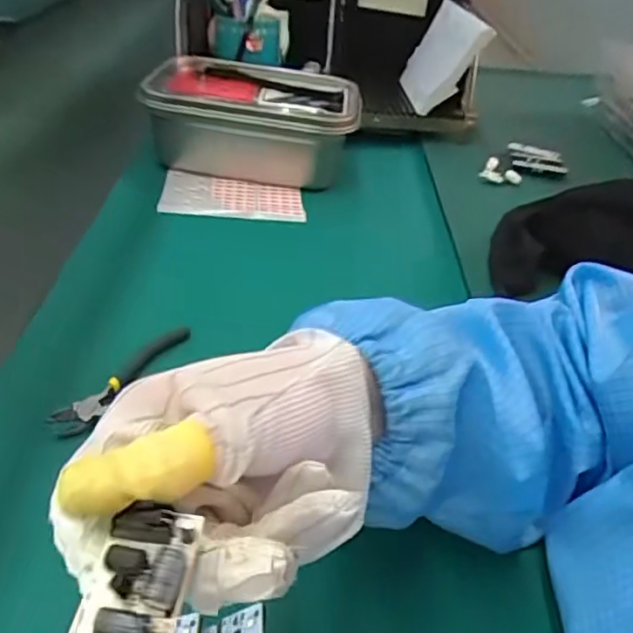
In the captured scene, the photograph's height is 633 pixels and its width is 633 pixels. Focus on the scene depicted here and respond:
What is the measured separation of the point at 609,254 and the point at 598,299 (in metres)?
0.218

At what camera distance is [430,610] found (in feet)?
0.996

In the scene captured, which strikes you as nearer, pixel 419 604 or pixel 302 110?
pixel 419 604

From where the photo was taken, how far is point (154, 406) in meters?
0.196

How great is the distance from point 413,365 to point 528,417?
0.090 metres

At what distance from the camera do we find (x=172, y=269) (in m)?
0.717

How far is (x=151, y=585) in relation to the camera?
0.139 metres

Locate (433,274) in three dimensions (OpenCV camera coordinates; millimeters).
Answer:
(126, -45, 648)

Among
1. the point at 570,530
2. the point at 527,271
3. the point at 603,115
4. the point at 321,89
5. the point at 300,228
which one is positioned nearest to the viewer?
the point at 570,530

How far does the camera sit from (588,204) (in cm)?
55.8

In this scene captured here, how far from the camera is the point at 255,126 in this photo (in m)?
0.651

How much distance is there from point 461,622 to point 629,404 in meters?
0.135

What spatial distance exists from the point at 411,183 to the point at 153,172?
0.963 feet

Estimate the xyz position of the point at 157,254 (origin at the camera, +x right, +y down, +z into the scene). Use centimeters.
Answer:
(-18.6, -7.3, 70.4)

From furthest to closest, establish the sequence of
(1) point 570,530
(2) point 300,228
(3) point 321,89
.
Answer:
(3) point 321,89 → (2) point 300,228 → (1) point 570,530

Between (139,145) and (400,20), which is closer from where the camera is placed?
(139,145)

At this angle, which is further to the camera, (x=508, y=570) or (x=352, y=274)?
(x=352, y=274)

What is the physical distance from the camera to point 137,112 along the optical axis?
669 mm

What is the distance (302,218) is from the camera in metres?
0.645

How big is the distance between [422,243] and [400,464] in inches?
17.25

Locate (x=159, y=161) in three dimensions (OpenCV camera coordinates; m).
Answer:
(-0.182, -0.179, 0.698)

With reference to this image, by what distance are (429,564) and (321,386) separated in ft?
0.554

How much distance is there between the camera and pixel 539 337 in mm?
337
